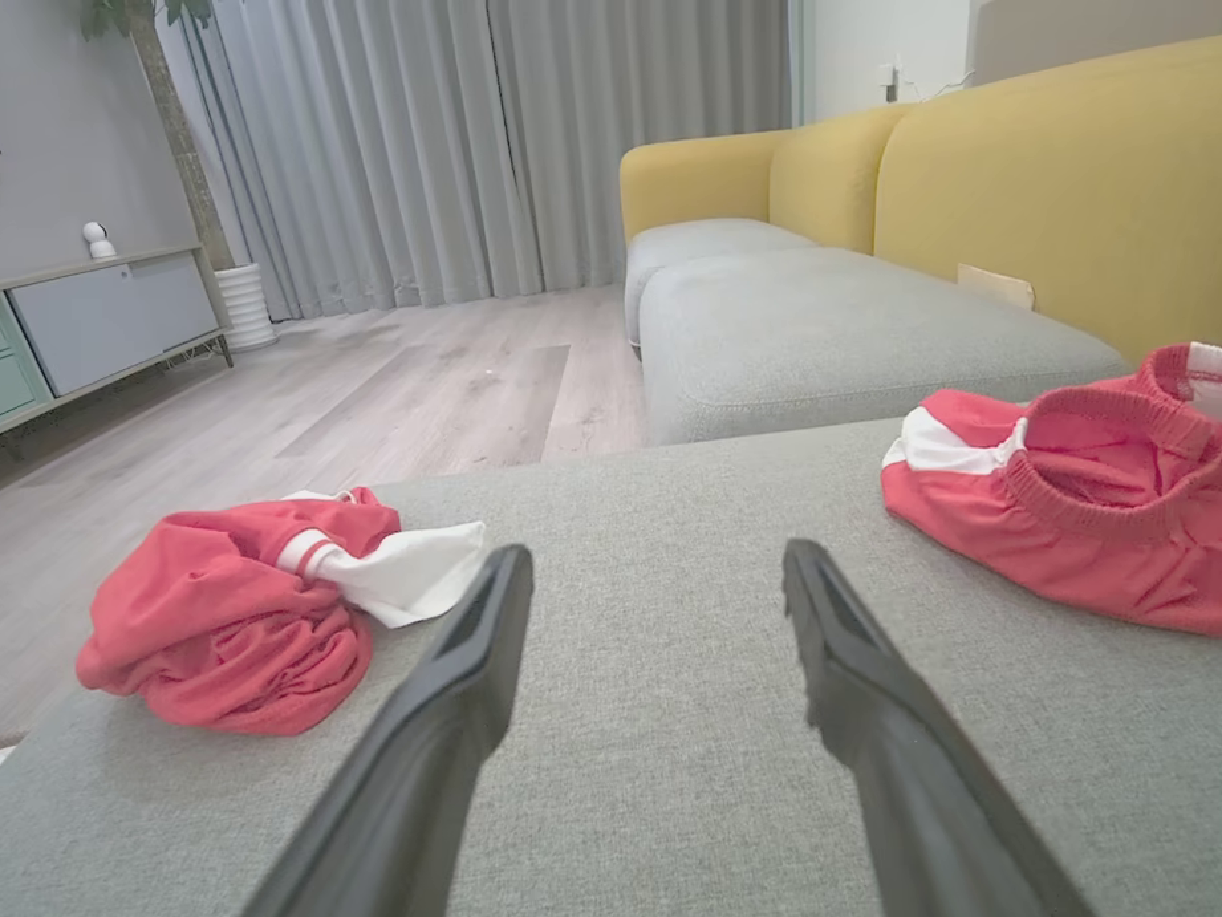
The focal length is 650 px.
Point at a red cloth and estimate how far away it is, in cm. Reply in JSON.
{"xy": [226, 638], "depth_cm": 27.2}
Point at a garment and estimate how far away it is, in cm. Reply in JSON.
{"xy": [1135, 495], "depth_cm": 26.9}
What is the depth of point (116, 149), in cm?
262.5
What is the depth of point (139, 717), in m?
0.30
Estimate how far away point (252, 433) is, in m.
1.91
